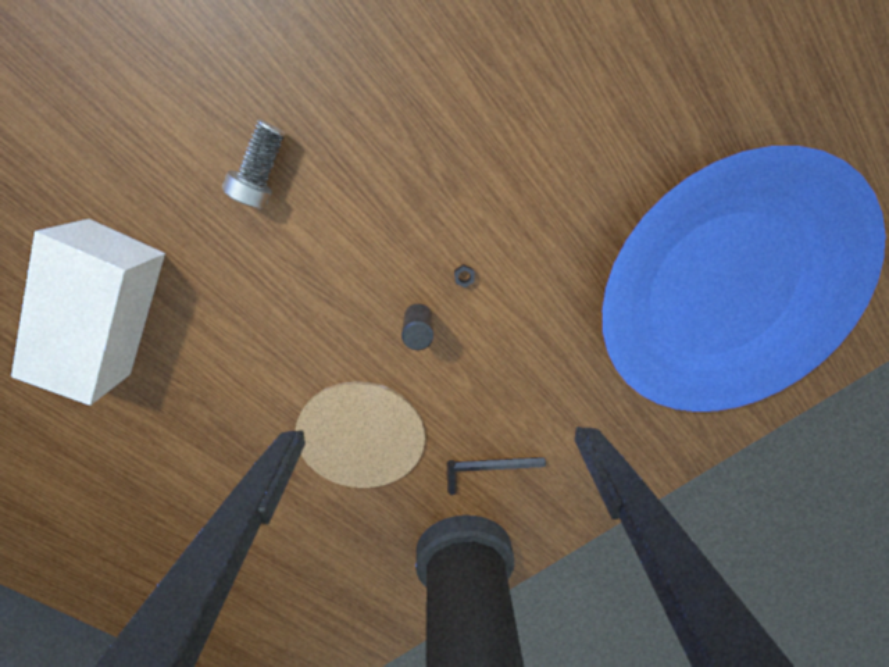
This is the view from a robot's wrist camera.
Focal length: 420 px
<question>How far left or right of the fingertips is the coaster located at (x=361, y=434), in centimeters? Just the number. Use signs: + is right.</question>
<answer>-6.1</answer>
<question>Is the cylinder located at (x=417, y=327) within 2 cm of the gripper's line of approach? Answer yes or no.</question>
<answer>No.</answer>
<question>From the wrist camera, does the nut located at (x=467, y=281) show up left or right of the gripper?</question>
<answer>right</answer>
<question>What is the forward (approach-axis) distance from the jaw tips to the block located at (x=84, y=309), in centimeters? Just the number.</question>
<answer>14.4</answer>
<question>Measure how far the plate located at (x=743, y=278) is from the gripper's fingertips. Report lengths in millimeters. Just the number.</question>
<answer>284</answer>
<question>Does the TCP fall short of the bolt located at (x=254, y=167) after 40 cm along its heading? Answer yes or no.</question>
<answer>No.</answer>
